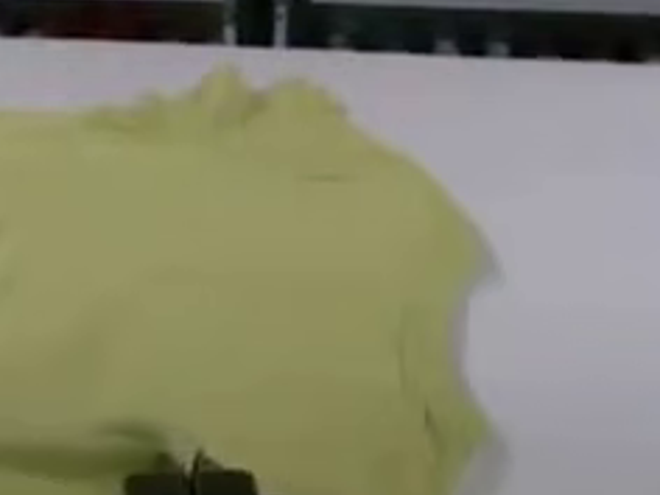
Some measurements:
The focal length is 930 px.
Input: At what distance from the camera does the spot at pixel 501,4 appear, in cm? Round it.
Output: 122cm
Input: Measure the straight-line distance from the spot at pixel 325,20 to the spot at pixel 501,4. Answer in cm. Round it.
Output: 23cm
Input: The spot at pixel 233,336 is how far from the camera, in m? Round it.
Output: 0.43m
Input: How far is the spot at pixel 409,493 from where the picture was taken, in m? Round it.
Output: 0.35m
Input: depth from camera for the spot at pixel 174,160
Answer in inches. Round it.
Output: 23in
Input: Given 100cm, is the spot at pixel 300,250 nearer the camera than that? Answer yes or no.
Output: yes
